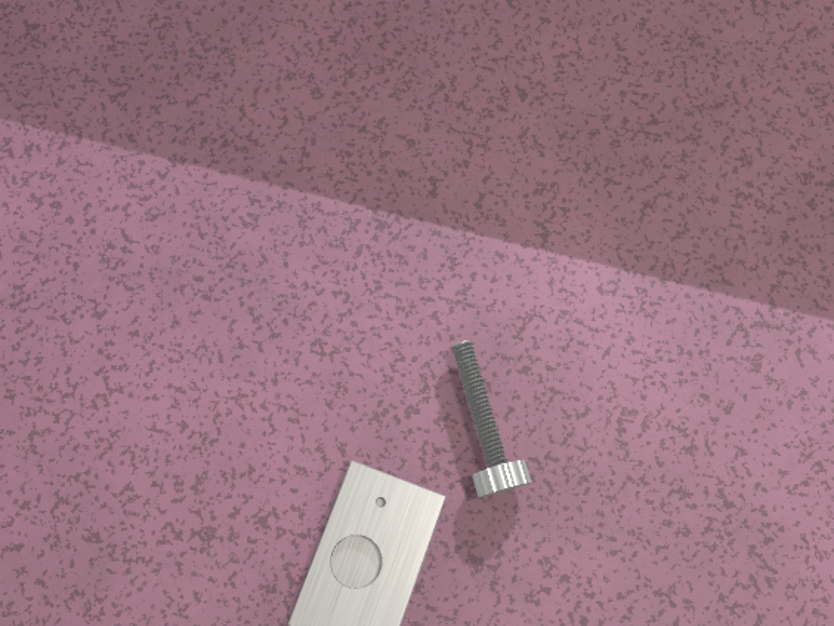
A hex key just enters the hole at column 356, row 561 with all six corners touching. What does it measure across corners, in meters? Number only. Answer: 0.02
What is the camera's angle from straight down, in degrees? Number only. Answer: 15
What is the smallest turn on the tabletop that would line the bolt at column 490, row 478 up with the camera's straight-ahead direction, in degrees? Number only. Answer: 18
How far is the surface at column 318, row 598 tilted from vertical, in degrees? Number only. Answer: 90
